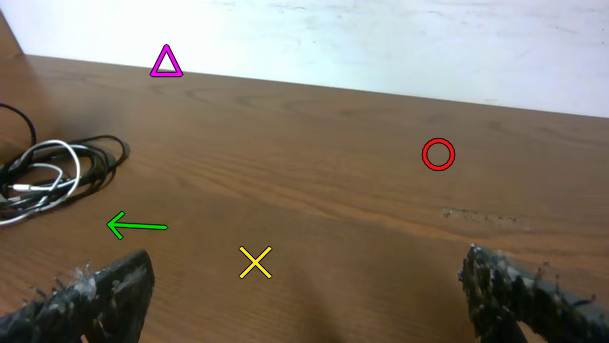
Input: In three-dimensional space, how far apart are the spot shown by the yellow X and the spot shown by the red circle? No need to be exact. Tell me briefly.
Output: About 277 mm.
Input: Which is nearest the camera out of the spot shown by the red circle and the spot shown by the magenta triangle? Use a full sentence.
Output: The nearer one is the spot shown by the red circle.
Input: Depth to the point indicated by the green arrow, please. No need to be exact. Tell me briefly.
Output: 313 mm from the camera.
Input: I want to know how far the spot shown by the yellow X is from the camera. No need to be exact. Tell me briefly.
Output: I'd say 273 mm.
